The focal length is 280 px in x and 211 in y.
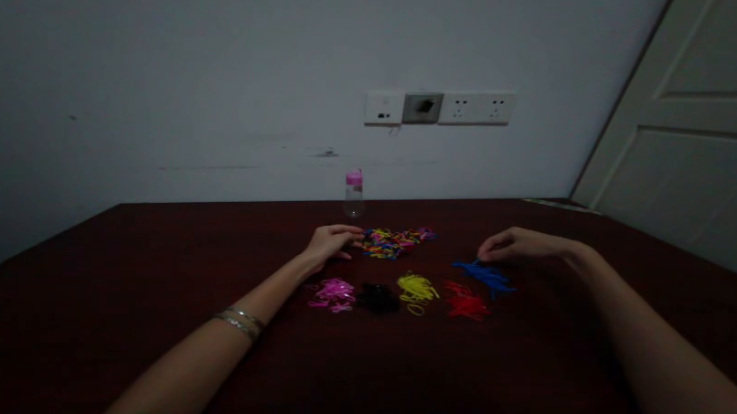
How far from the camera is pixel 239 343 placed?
279 mm

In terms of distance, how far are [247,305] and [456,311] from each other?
262mm

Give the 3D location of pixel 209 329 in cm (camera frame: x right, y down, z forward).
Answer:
(-16.0, 16.3, 27.2)

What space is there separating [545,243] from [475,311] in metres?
0.152

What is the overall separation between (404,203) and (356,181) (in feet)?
0.757

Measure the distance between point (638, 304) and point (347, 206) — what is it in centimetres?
47.9

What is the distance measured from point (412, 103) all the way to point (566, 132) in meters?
0.385

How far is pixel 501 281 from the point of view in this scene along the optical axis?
446mm

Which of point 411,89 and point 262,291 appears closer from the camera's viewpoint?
point 262,291

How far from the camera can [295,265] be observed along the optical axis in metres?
0.377

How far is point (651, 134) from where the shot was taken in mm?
652

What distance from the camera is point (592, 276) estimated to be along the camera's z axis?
1.176ft

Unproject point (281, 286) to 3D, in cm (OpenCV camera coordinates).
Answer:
(-11.0, 13.2, 34.9)

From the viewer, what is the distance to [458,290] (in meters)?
0.427

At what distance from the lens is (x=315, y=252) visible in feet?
1.329

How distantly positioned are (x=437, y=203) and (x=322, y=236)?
1.458 feet

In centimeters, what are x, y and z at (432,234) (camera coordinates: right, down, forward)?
(12.1, 7.0, 57.0)

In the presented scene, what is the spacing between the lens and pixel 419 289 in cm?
41.5

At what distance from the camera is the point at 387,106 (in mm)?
631
